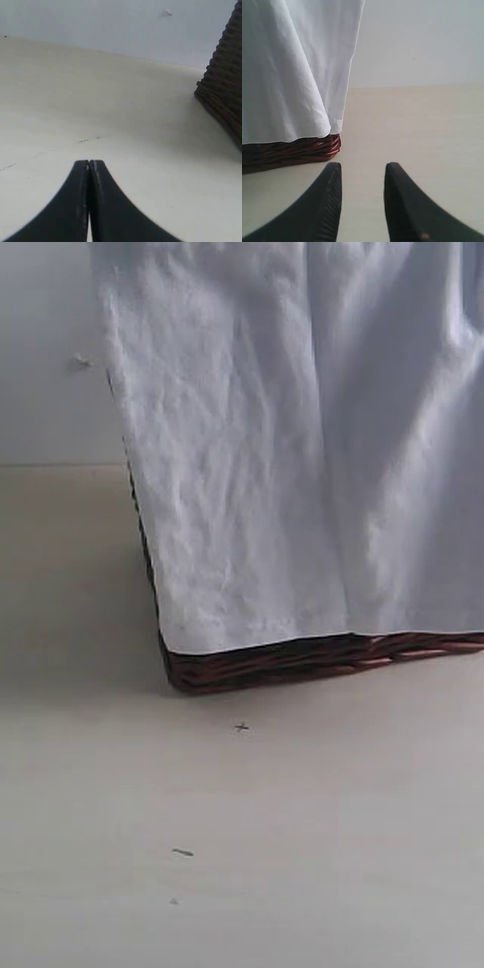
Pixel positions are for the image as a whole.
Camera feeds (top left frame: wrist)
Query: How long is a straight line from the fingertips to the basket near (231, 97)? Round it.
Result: 44 centimetres
